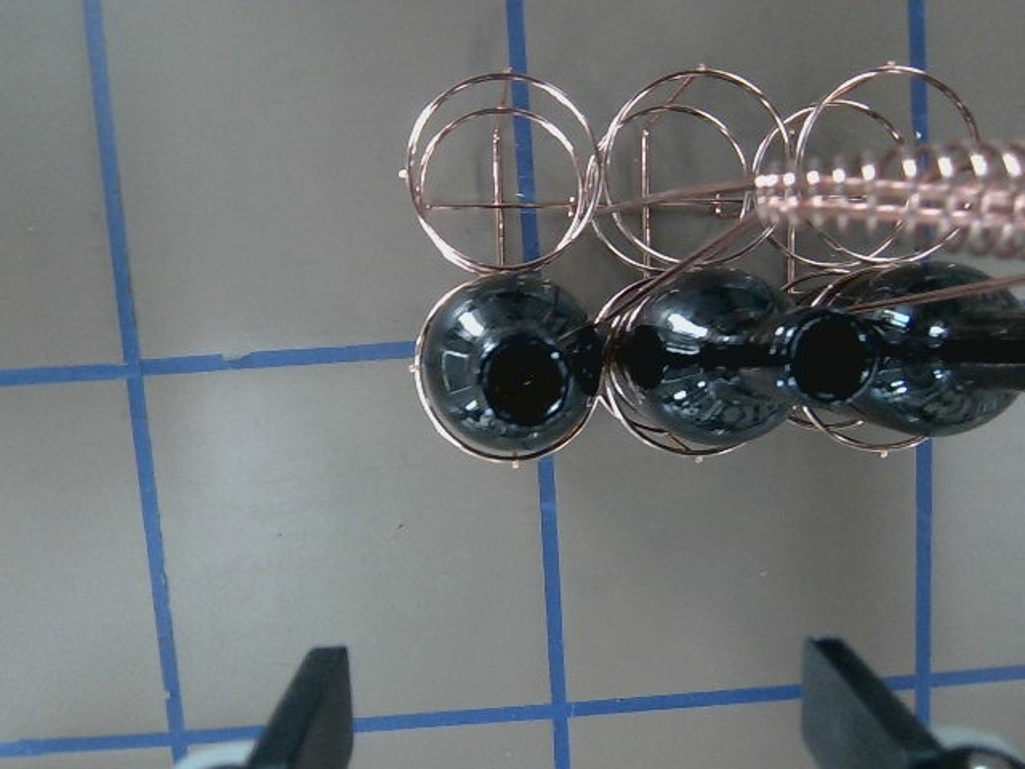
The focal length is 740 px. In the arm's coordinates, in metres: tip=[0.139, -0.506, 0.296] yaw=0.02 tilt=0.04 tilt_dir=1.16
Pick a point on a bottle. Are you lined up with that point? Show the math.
Bottle: at (506, 367)
Spot straight below the gripper: (529, 451)
Offset right in the picture ≈ -0.013 m
Offset up in the picture ≈ 0.062 m
Picture right, in the arm's axes = (cos(yaw), sin(yaw)) = (cos(0.02), sin(0.02)) = (1.000, 0.020)
Picture up, in the arm's axes = (-sin(yaw), cos(yaw)) = (-0.020, 1.000)
Move = offset right * picture right + offset up * picture up = -0.013 * (1.000, 0.020) + 0.062 * (-0.020, 1.000) = (-0.014, 0.062) m
Target = tip + move = (0.139, -0.506) + (-0.014, 0.062) = (0.125, -0.444) m
Length of the move = sqrt((-0.014)^2 + 0.062^2) = 0.064 m
Lined up (within 0.02 m)? 0.064 >= 0.02, so no
